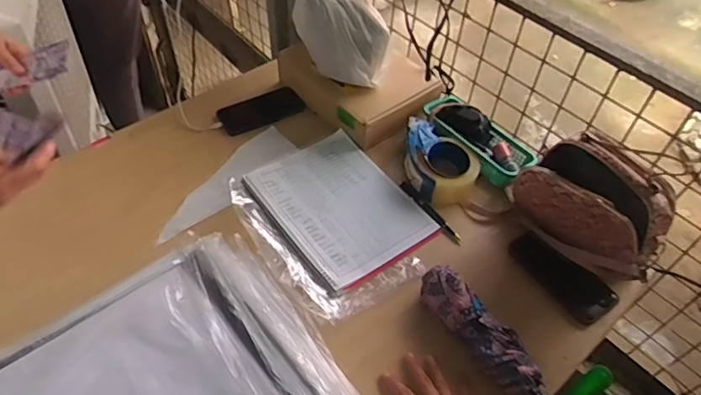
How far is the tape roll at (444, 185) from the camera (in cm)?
90.0
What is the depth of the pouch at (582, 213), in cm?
80.6
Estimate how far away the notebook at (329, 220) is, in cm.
86.1
